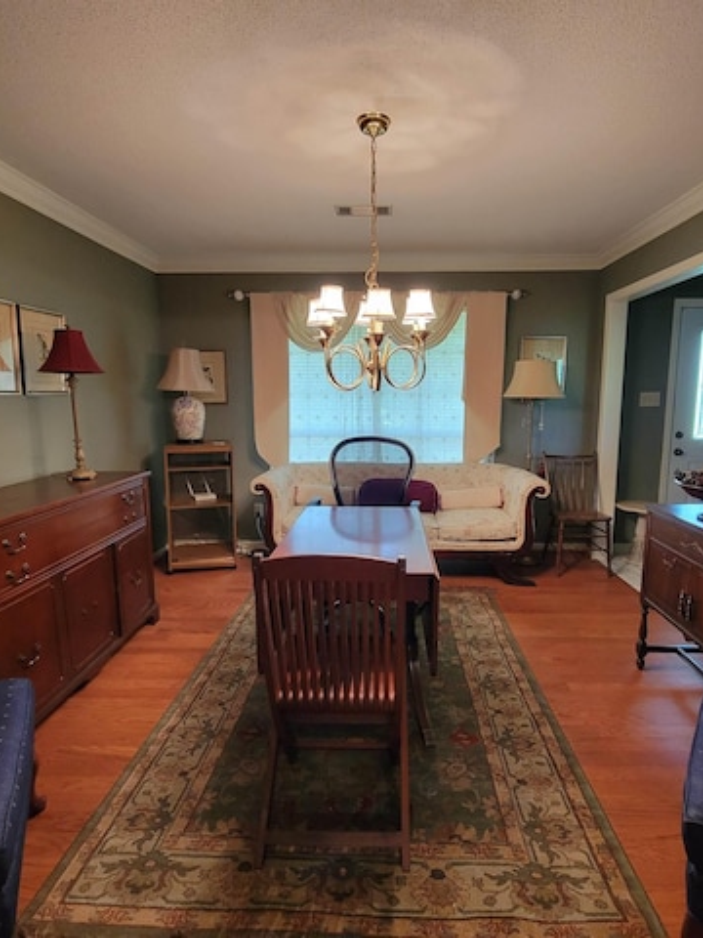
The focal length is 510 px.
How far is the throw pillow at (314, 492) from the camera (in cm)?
427.3
